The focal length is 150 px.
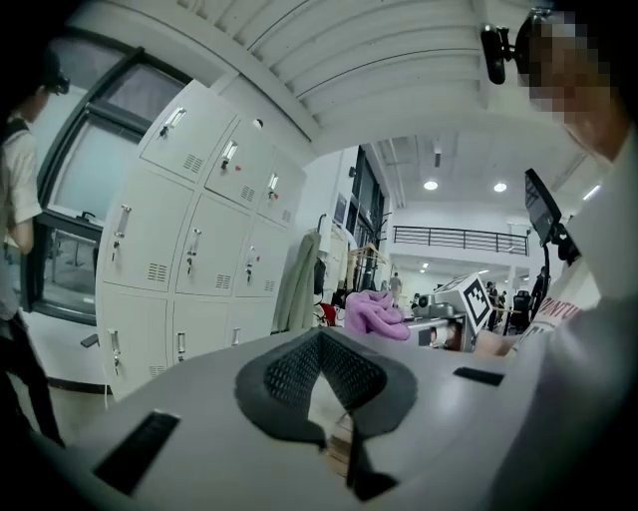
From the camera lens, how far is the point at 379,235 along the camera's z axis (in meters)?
5.258

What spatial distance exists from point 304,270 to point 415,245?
5.468 m

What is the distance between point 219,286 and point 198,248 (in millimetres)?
213

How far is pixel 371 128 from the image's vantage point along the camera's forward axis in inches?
49.57

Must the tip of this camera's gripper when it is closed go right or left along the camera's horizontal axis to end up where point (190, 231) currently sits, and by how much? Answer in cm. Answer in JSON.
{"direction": "left", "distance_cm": 55.1}

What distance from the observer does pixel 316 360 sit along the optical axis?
0.309 ft

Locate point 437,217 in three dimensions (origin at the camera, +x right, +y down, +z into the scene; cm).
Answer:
(453.3, -146.3, 491.6)

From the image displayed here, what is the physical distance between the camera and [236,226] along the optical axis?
0.688 m

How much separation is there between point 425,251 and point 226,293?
20.564 feet

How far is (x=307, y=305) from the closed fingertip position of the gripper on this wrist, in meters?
1.373

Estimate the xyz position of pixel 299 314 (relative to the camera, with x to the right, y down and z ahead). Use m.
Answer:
(-0.197, 0.565, 1.343)

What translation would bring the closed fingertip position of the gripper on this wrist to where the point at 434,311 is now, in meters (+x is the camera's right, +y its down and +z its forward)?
(0.155, 0.029, 0.068)

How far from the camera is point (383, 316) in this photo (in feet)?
0.497

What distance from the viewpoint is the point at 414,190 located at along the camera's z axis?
16.440 feet

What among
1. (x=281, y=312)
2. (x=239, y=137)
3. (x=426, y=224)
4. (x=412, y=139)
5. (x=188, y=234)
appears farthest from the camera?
(x=426, y=224)

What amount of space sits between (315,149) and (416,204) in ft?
18.164

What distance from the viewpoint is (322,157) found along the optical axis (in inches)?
74.19

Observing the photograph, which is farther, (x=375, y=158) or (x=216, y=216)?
(x=375, y=158)

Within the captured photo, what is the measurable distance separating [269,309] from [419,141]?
16.800 feet

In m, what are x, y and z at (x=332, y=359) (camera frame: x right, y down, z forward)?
(0.008, 0.073, 0.091)

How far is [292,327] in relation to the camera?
130.5 centimetres

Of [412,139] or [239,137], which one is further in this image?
[412,139]

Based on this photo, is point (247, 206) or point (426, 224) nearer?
point (247, 206)

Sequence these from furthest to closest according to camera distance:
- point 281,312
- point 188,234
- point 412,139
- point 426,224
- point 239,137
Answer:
point 426,224
point 412,139
point 281,312
point 239,137
point 188,234

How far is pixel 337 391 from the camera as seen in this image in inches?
3.17

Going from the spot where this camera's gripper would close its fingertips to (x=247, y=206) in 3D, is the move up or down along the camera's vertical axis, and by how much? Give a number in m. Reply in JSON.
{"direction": "up", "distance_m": 0.306}

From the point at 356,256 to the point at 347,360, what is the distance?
1644 mm
